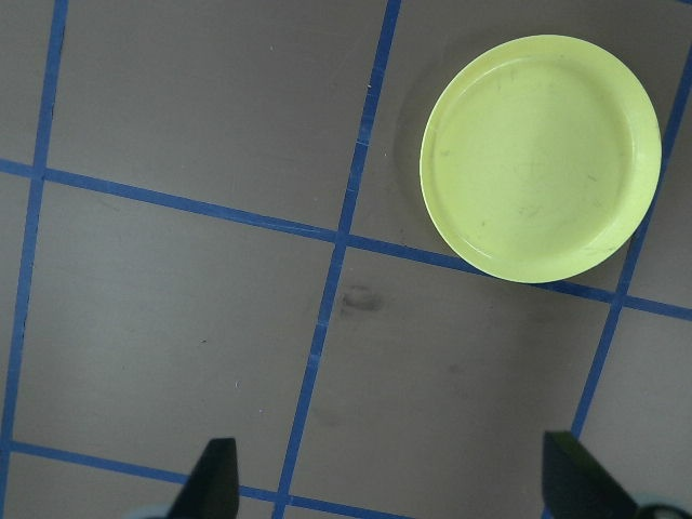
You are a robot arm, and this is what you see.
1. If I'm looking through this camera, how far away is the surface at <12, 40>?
Estimated at 37.4 cm.
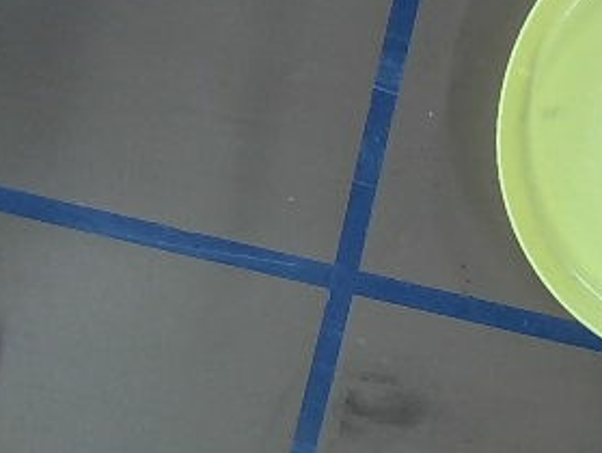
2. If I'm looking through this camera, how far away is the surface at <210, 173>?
Estimated at 40.6 cm.
